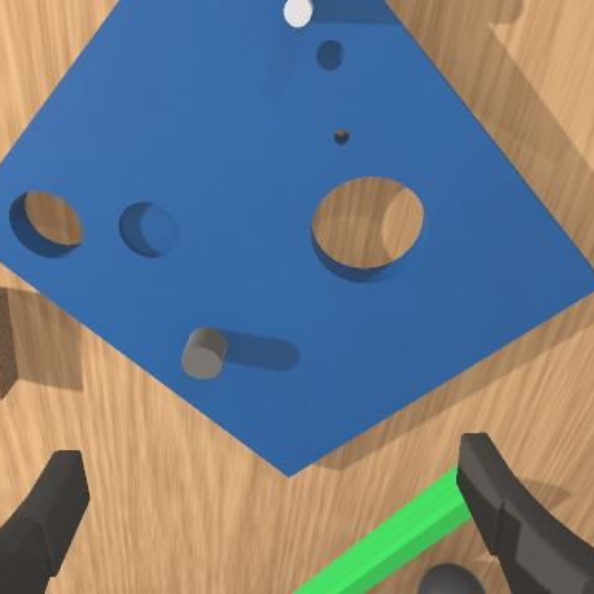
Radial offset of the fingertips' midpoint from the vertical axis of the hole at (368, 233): 3.8 cm
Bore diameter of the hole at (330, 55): 1.0 cm
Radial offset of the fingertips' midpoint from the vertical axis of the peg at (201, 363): 5.3 cm
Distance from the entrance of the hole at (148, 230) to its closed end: 0.4 cm
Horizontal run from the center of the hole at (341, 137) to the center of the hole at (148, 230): 8.7 cm
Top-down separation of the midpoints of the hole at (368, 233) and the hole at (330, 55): 6.8 cm
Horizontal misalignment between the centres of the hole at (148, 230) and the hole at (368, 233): 9.0 cm
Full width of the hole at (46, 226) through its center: 3.1 cm
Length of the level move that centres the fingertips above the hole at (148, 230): 6.4 cm
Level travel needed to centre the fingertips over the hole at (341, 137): 6.3 cm
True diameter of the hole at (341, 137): 0.6 cm
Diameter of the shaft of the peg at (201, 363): 1.8 cm
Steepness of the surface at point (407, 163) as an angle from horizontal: 0°
